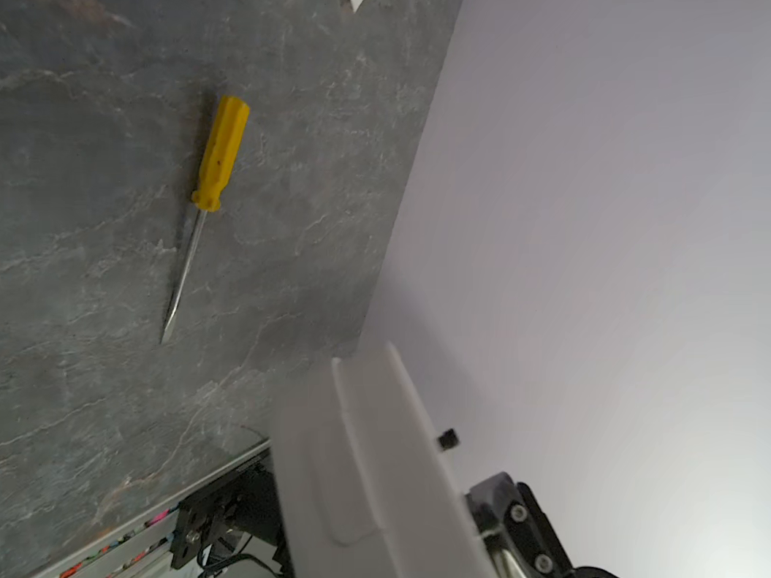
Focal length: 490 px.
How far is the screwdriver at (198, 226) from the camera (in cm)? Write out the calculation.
True span ~ 16.0 cm
Edges: (164, 343), (237, 97)
Apparent span = sqrt((237 - 164)**2 + (343 - 97)**2) = 257 px
Distance from the camera = focal length * true span / apparent span = 490 * 16.0 / 257 = 30.5 cm
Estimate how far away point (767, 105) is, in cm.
67.2
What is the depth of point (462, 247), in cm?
74.4
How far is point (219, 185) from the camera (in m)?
0.317
